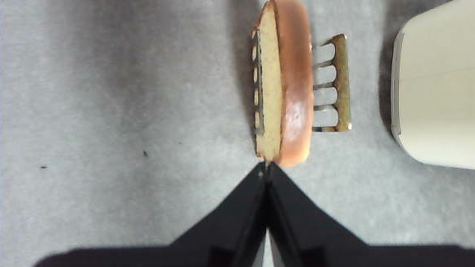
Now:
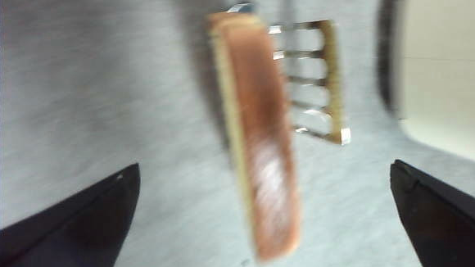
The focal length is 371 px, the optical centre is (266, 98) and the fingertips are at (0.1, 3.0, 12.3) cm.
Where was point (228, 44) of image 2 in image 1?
[274, 4]
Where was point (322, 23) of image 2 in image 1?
[335, 38]
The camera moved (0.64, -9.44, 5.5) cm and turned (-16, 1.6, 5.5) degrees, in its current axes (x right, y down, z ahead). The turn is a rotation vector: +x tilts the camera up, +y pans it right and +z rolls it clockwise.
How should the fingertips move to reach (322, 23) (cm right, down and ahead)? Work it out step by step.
Match in image 1: (335, 38)
Lens distortion: small
Corrected for the turn = (335, 38) rotated by (16, -1.6, -5.5) degrees = (318, -82)
Shift in y = -82 - 23 = -105 px
Pixels from centre = -82 - 98 = -180 px
Depth = (focal length × move down - pixels from centre × move ahead) / shift = (371 × (-9.44) - (-180) × 5.5) / (-105) = (-3502.24 - (-990)) / (-105) = -2512.24 / (-105) = 23.9 cm
Right of the camera = (x - centre x) × depth / focal length = (322 - 266) × 23.9 / 371 = 3.6 cm
Down from the camera = (y - centre y) × depth / focal length = (23 - 98) × 23.9 / 371 = -4.8 cm
From the fingertips = (right, down, depth) - fingertips = (3.6, -4.8, 23.9) - (0.1, 3.0, 12.3) = (3.5, -7.8, 11.6) cm
Would closing now pinch that exact spot? no
